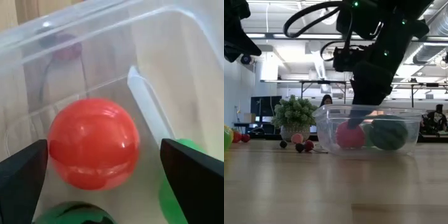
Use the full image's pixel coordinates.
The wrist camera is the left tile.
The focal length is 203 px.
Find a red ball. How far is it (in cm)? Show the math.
Pixel: (93, 143)
Edge pixels: (93, 98), (93, 190)
Span in the image = 190 − 98 = 92 px
Real span ≈ 5.0 cm
Distance from the camera = focal length × real span ÷ span in the image = 203 × 5.0 ÷ 92 = 11.0 cm
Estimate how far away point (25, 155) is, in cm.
8.3
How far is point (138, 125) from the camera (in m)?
0.154
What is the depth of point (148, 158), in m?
0.151
